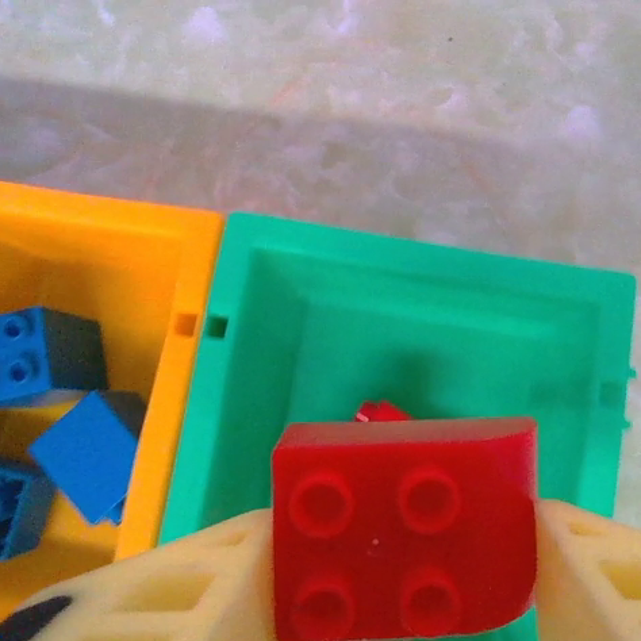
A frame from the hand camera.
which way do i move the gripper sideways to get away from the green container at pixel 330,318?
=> right
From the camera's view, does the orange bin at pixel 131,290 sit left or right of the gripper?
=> left
